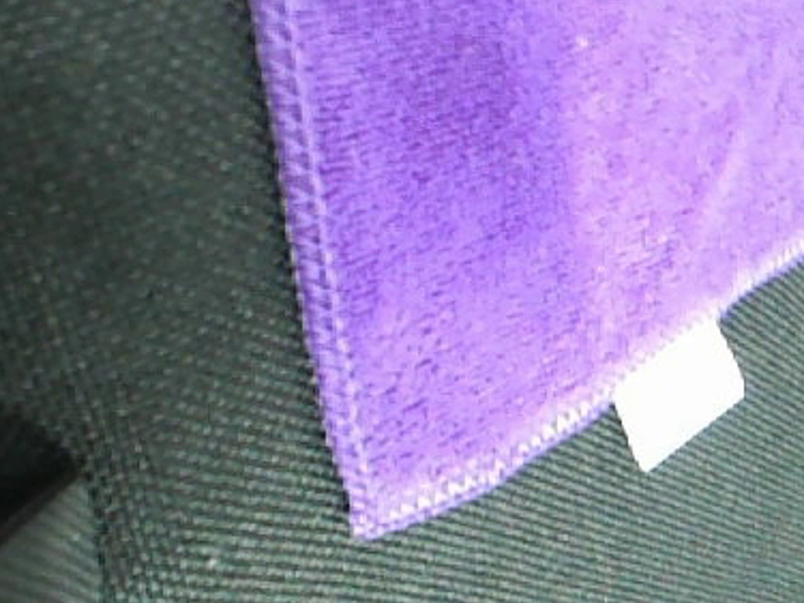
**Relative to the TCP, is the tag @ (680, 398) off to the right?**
Yes.

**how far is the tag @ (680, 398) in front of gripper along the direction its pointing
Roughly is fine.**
7 centimetres.

